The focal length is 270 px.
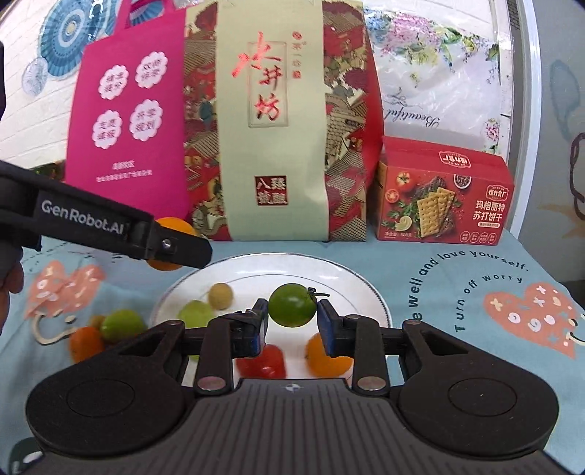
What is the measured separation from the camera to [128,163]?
0.383 metres

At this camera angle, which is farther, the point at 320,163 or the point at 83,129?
the point at 83,129

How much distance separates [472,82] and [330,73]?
0.344 metres

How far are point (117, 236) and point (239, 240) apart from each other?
1.016 ft

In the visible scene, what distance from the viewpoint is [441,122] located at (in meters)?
0.442

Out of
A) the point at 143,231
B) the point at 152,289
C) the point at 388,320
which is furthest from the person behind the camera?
the point at 152,289

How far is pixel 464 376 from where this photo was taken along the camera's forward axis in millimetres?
52

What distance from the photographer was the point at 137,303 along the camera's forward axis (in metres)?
0.252

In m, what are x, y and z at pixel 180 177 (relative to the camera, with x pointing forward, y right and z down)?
(0.383, -0.173, -0.092)

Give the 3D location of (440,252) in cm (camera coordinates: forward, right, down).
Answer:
(35.0, 21.0, 2.1)

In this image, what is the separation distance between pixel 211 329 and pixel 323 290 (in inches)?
8.18

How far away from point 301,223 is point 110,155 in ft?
1.156

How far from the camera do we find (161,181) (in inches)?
15.20

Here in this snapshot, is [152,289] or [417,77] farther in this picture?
[417,77]

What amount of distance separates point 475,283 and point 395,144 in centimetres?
22.0

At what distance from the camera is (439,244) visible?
37.0 centimetres

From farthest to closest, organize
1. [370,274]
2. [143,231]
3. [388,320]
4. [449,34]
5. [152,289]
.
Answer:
[449,34] → [370,274] → [152,289] → [388,320] → [143,231]

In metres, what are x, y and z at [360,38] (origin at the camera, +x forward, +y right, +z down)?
(0.287, 0.089, -0.269)

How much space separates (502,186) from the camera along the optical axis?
32.4cm

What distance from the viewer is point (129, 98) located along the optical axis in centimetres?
36.7

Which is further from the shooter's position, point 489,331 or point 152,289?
point 152,289

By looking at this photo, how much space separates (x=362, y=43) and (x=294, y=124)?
0.155 meters

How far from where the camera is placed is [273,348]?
178mm
